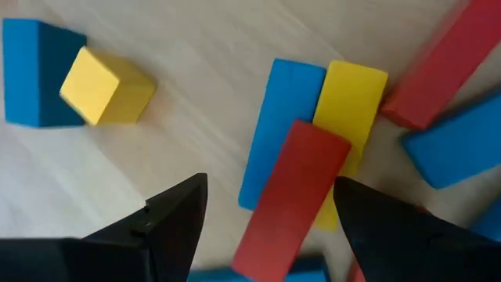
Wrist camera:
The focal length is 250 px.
Operator: Are both of these false from the camera's view: 'the blue block located at column 42, row 46 is left of the gripper' and 'the gripper is right of the blue block located at column 42, row 46'?
Robot: No
Operator: Suppose the image is a map with north at the top. Is the red block located at column 314, row 153 north of the blue block located at column 42, row 46?
Robot: No
Operator: A crop window is centered on the blue block located at column 42, row 46. To re-center it on the red block located at column 314, row 153, which way should it slide, left or right?
Robot: Right
Operator: Suppose the picture is rotated 270 degrees counterclockwise. Is the yellow block located at column 106, row 89 then in the top or bottom half?
Robot: Top
Operator: If you edit the photo so the red block located at column 314, row 153 and the yellow block located at column 106, row 89 trade places, would the red block located at column 314, row 153 then be on the left or right of the yellow block located at column 106, row 89?
Robot: Left
